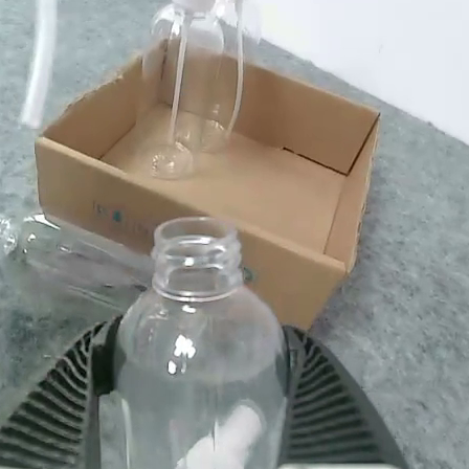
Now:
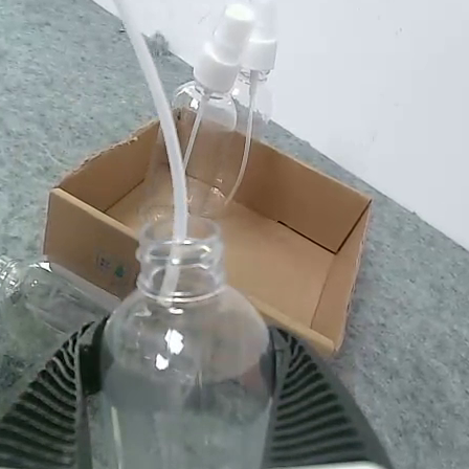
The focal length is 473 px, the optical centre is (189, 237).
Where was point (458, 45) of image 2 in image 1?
out of view
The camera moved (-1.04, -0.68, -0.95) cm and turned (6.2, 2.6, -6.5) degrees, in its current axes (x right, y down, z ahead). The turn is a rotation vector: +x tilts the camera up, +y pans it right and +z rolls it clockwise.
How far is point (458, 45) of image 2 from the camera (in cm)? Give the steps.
Same point in image 1: out of view, so can't triangulate
Depth ≈ 35.1 cm
